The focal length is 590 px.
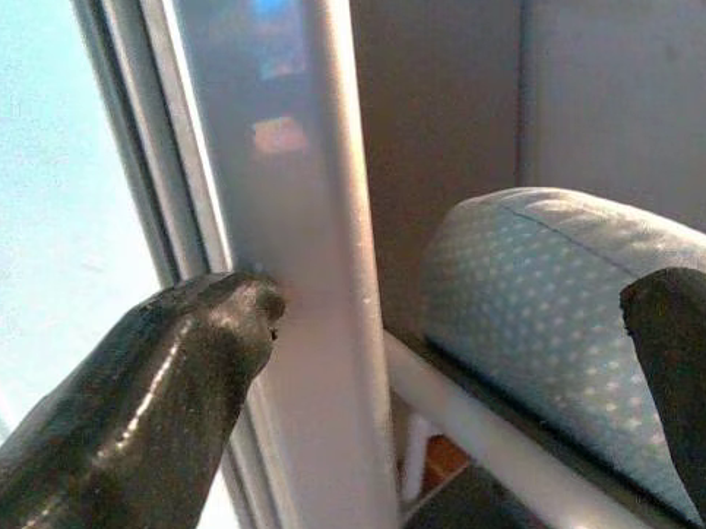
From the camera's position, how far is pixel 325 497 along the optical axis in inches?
5.53

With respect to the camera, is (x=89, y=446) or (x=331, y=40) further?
(x=331, y=40)

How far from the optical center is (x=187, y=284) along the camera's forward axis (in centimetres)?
8.7

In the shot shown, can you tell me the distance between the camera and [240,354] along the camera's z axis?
8.6 centimetres

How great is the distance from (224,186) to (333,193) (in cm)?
1.8

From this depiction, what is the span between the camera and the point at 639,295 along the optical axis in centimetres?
9.7

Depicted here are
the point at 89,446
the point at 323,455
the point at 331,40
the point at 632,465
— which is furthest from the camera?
the point at 632,465

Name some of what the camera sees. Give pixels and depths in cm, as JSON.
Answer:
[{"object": "light blue dotted cushion", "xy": [585, 287], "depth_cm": 21.3}]

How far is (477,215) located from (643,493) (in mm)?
131

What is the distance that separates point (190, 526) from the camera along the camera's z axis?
7.4cm

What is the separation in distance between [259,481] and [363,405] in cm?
2.9

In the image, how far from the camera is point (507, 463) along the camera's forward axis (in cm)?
24.4

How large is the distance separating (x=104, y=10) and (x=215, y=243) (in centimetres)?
3.9

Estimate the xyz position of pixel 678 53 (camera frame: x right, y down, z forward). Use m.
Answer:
(0.330, -0.214, 0.566)

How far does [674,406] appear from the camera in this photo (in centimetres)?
8.4

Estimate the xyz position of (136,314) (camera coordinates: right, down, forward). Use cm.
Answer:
(-2.8, 0.6, 7.7)

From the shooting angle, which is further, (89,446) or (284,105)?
(284,105)

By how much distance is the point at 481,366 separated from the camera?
260 millimetres
